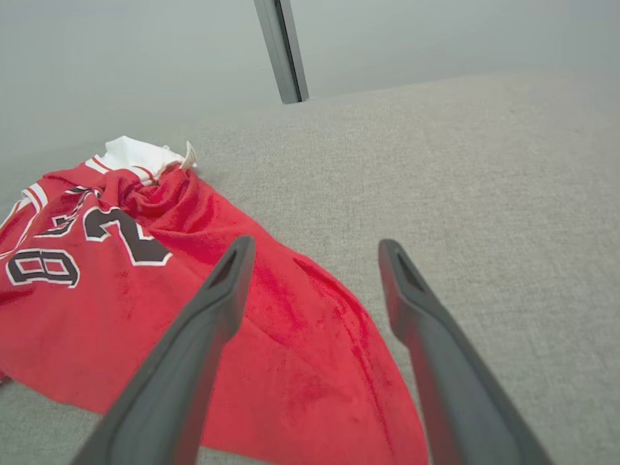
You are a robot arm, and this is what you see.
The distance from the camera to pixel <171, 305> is 19.1cm.
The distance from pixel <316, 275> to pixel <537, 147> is 21.4cm.
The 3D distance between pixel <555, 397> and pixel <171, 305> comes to 20.4cm.
